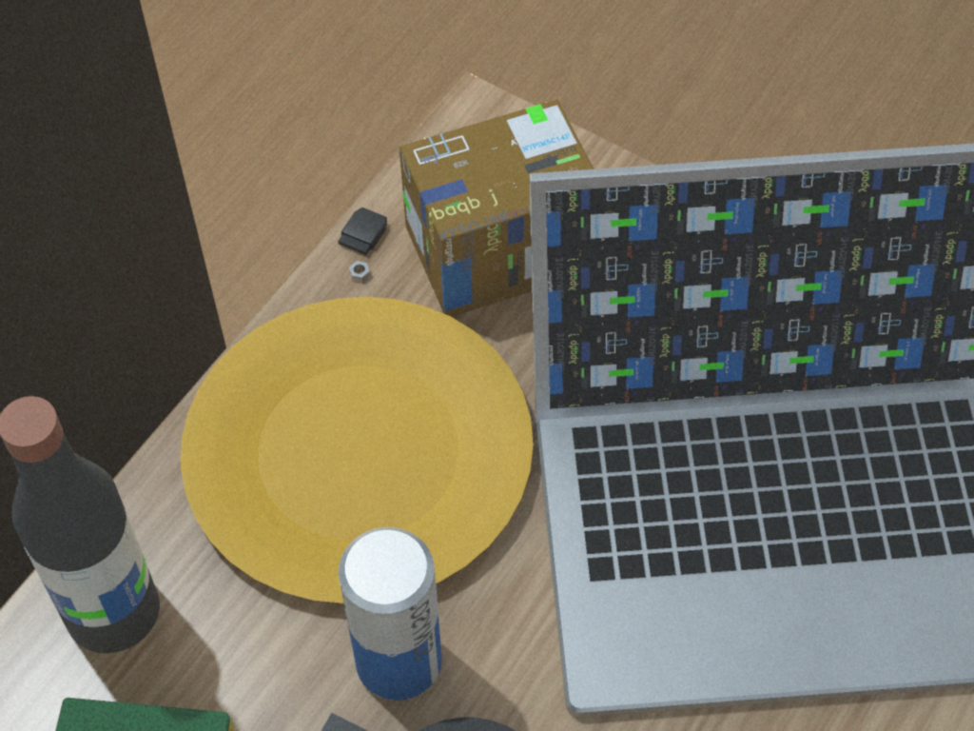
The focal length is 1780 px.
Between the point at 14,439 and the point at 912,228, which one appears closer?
the point at 14,439

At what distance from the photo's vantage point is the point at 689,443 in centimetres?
116.4

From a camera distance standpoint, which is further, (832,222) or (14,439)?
(832,222)

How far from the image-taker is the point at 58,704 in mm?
1085

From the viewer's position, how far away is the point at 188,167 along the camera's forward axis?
2.421 meters

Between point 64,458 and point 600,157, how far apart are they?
51.6 centimetres

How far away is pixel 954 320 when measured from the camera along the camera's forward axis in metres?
1.145

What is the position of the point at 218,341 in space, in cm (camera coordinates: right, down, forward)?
(-30.6, -2.8, 203.1)

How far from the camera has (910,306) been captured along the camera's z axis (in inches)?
44.70

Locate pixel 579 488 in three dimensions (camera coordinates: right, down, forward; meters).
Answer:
(0.060, 0.079, 1.146)

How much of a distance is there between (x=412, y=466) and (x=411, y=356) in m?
0.083

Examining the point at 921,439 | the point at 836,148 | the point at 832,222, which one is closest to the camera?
the point at 832,222

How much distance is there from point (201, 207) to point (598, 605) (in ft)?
4.614

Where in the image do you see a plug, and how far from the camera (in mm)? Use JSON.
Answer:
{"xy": [363, 230], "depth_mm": 1264}

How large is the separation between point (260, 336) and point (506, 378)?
0.560ft

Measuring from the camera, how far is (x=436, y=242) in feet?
3.858

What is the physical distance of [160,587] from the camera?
112.6 centimetres

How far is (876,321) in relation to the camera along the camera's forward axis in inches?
44.92

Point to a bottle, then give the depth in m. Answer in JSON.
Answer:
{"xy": [77, 533], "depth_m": 0.980}
